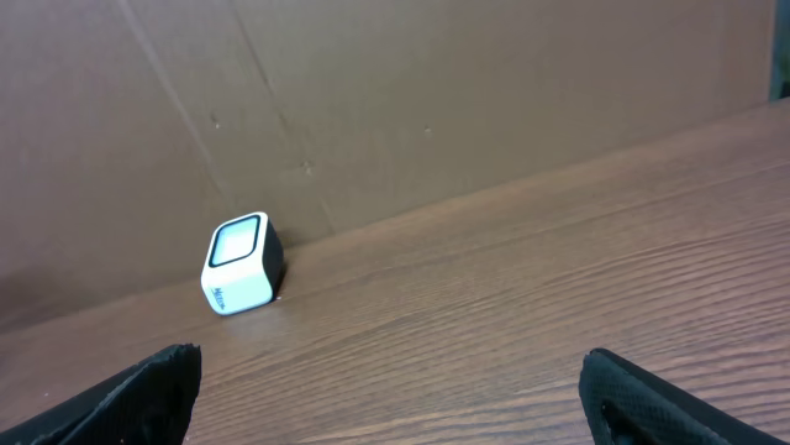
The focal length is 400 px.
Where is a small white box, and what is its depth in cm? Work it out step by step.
Pixel: (242, 267)
Edges: (201, 277), (282, 250)
Span in pixels = sqrt((282 - 201)^2 + (277 - 250)^2) = 85 px
Physical span: about 11.2 cm
Depth = focal length * physical span / span in pixels = 400 * 11.2 / 85 = 52.7 cm
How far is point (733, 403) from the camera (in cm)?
23.5
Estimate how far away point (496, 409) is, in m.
0.28
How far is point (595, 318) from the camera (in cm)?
32.5
